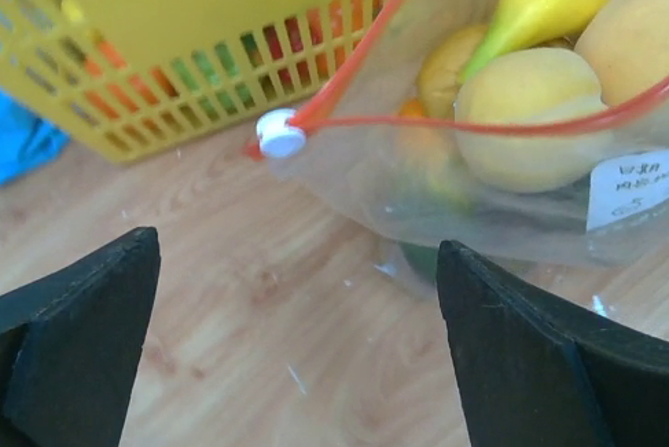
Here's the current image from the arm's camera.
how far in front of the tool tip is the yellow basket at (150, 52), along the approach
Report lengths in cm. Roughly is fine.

18

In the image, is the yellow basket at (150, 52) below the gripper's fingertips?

no

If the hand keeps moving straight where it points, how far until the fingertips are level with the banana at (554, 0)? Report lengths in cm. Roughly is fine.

14

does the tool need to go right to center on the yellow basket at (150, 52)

no

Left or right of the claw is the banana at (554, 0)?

right

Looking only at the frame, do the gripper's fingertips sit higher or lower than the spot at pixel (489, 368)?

higher

